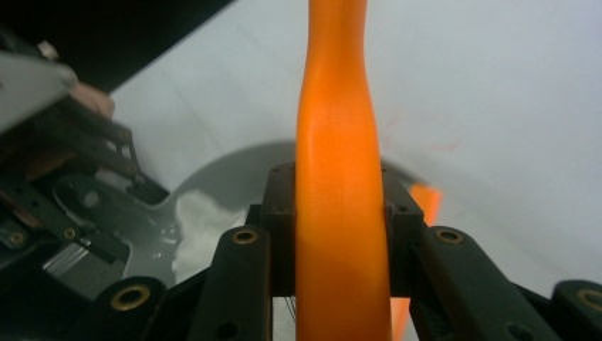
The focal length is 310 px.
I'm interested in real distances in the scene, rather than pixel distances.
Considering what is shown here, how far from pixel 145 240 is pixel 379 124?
173mm

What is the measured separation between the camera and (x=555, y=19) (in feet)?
0.681

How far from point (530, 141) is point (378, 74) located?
109 millimetres

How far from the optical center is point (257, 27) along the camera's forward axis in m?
0.315

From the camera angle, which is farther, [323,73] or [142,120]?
[142,120]

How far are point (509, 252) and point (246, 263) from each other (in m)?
0.151

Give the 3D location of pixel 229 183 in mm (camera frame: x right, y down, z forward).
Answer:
(-47, 9, 203)

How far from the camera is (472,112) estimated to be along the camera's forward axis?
19.6 centimetres

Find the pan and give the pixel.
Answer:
(212, 205)

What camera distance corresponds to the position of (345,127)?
0.086 metres

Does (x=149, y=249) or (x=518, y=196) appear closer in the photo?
(x=518, y=196)

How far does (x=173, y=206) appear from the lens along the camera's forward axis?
0.648 feet

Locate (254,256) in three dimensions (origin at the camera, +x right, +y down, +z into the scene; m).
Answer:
(-0.010, 0.018, 0.065)

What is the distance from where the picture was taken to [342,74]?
3.57 inches

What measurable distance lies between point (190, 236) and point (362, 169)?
0.503ft

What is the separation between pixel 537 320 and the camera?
4.7cm

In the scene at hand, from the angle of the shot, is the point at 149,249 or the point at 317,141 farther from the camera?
the point at 149,249

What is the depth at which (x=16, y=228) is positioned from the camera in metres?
0.167
